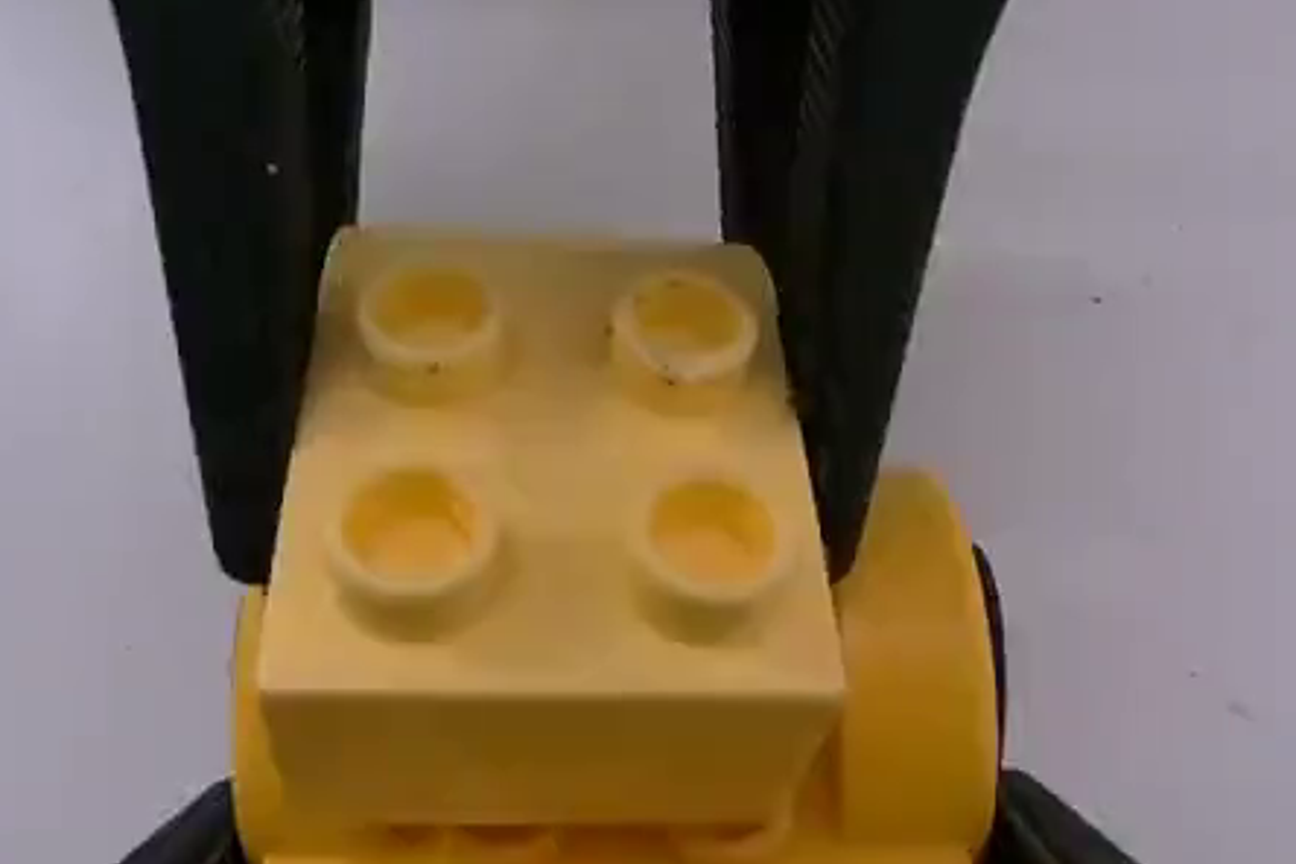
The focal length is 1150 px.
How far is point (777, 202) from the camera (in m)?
0.100
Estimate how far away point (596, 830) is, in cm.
8.0
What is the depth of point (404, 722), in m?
0.068
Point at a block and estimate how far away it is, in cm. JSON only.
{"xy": [547, 611], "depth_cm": 7.0}
